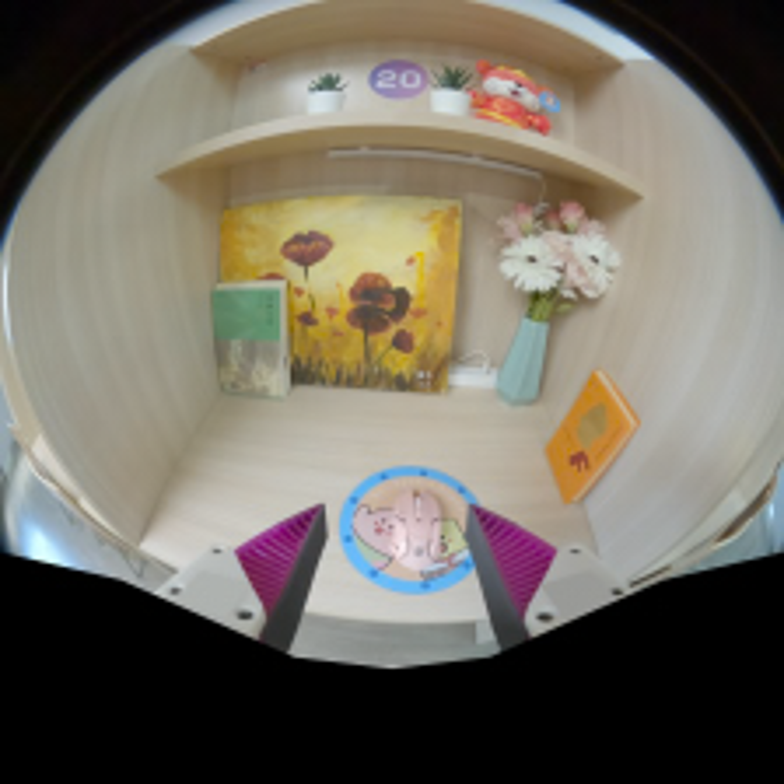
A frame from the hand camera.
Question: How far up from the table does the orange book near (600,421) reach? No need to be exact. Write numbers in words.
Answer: Nineteen centimetres

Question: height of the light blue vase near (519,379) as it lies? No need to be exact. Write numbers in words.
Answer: Nineteen centimetres

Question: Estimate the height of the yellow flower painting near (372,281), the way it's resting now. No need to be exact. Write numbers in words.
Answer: Thirty-eight centimetres

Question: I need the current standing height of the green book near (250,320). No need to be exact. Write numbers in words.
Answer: Twenty-three centimetres

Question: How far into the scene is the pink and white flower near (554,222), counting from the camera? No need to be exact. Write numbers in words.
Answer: Forty-two centimetres

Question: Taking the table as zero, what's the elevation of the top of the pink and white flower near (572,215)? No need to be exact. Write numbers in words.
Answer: Forty-four centimetres

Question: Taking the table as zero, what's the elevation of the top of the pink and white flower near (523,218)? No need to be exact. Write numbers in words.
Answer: Forty-one centimetres

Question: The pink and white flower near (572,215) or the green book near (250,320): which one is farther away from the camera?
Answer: The green book

